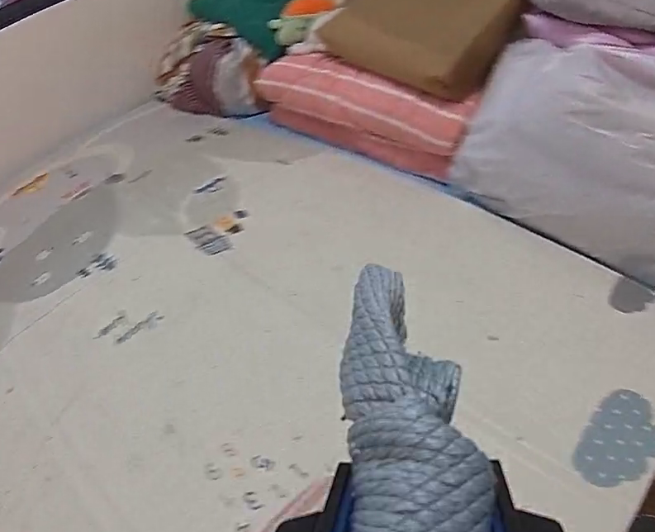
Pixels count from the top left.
What is the true 3D distance from the spot at pixel (x=269, y=18) to the brown cushion located at (x=425, y=23)? Round it.
Straight line: 0.58 m.
Figure out whether the bunched grey-blue quilted cloth located at (x=409, y=477) or the brown cushion located at (x=425, y=23) is nearer the camera.
the bunched grey-blue quilted cloth
From the camera's point of view, is the spot at pixel (x=518, y=365) or the spot at pixel (x=269, y=18) farther away?
Probably the spot at pixel (x=269, y=18).
How far does the camera sit from the spot at pixel (x=132, y=399)? Round it.
Looks like 0.66 m.
Tell me how far into the scene the spot at pixel (x=450, y=229) sits, measured from the camera. Round it.
It's 0.88 m away.
Camera-to-spot at pixel (x=604, y=457) range? Round it.
Close to 0.51 m.
Tell me how far it is between the bunched grey-blue quilted cloth located at (x=409, y=477) and the spot at pixel (x=518, y=365). Round it.
Somewhere around 0.60 m.
